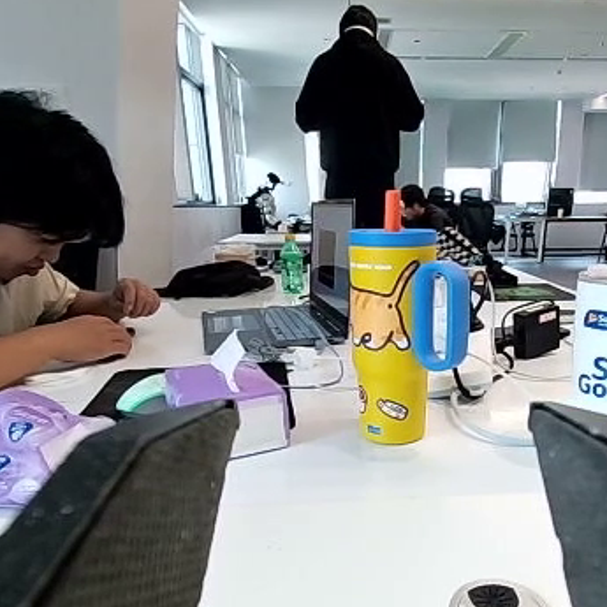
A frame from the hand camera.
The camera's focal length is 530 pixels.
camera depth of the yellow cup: 48.5 centimeters.
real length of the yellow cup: 20.7 centimeters.
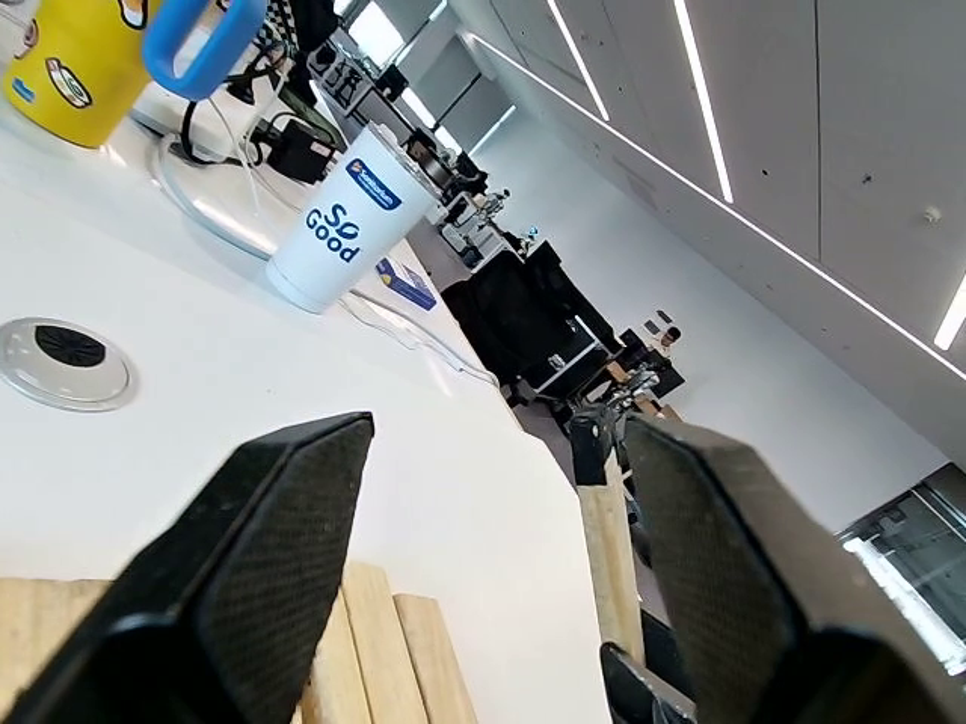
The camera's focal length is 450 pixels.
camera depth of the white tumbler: 40.2 centimeters.
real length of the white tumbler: 17.1 centimeters.
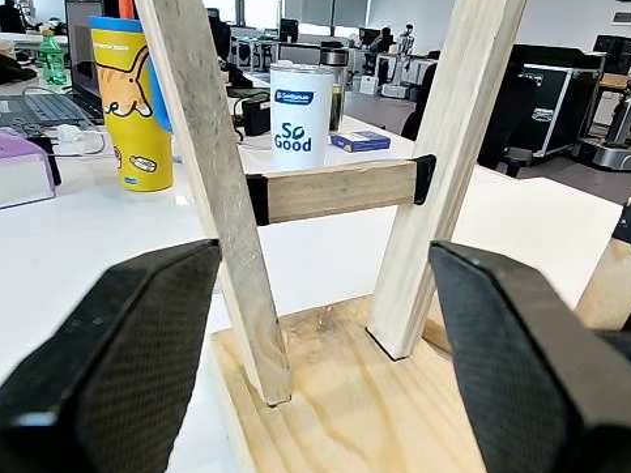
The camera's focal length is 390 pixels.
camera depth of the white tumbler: 50.6 centimeters.
